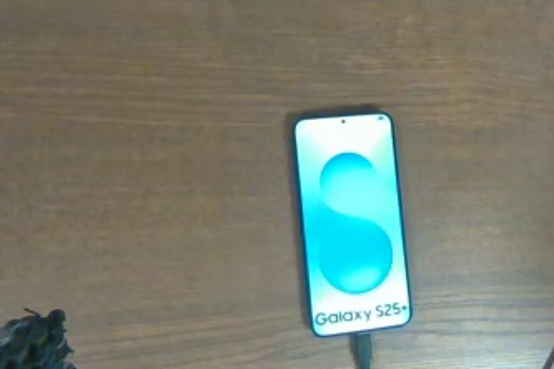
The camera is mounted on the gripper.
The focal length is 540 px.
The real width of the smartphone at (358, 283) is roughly 74 mm.
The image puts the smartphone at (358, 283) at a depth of 392 mm.
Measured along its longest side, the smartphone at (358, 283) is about 157 mm.
